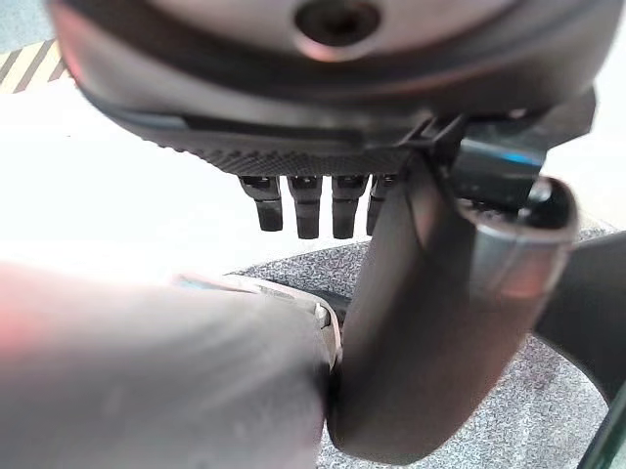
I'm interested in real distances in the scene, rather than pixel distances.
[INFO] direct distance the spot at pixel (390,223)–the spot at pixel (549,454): 28 inches
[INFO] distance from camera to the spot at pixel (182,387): 3 inches
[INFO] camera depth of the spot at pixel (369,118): 2 inches
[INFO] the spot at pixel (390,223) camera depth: 3 inches
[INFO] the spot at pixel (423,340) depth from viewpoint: 3 inches
